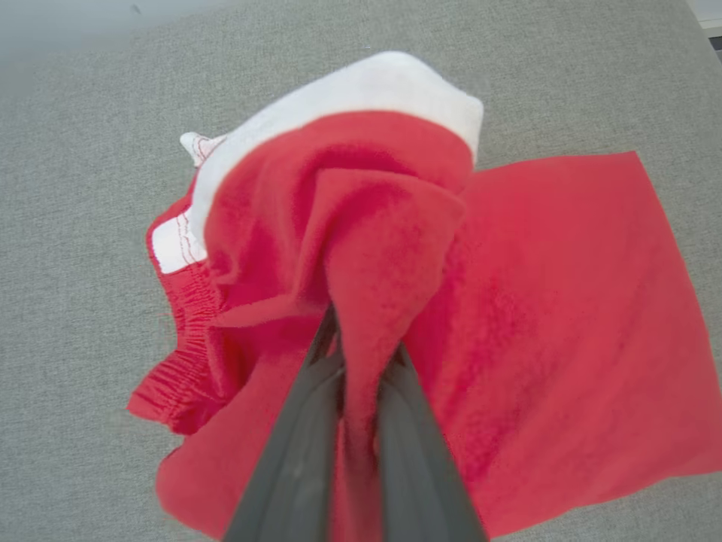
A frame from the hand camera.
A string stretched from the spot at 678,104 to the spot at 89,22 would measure 0.541 meters.
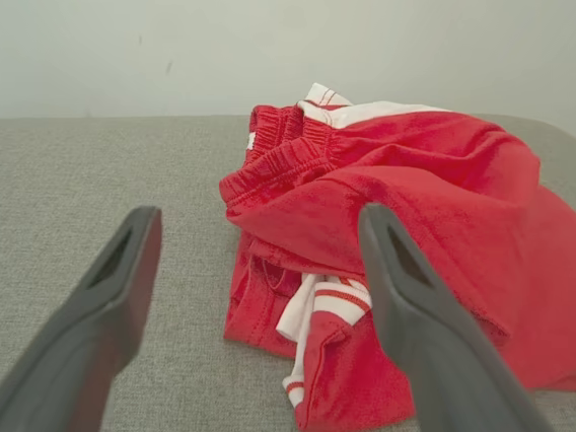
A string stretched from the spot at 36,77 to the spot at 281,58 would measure 0.316 meters.
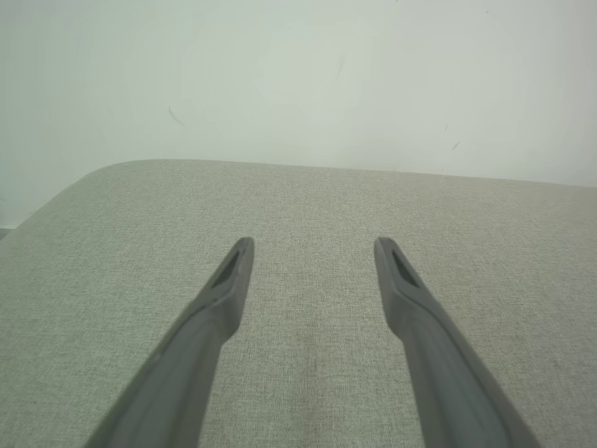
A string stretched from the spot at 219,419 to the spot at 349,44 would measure 0.552 meters.
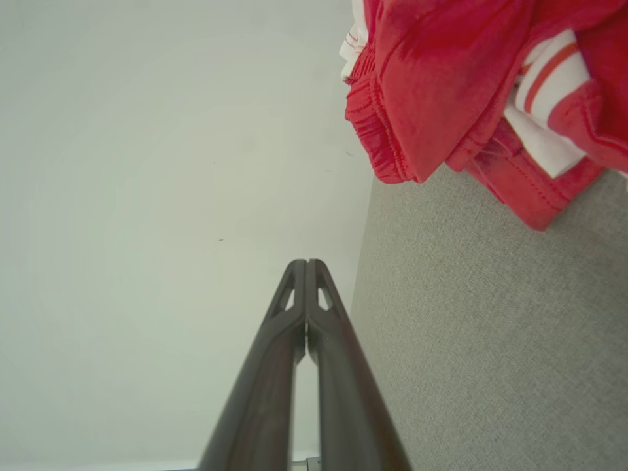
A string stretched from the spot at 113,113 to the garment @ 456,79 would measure 0.553 meters.
